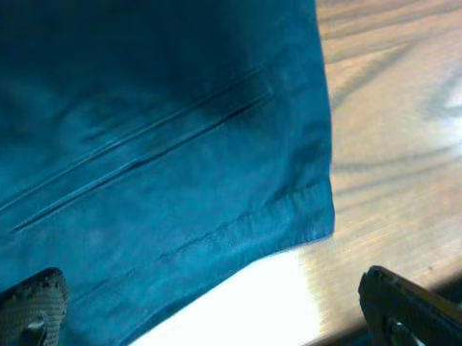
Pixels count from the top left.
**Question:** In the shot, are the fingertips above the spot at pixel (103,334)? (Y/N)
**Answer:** Y

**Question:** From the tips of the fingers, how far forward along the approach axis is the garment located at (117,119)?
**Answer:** 0.082 metres

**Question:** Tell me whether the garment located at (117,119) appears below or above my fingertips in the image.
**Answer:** above

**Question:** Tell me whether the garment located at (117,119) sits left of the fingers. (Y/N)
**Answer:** Y

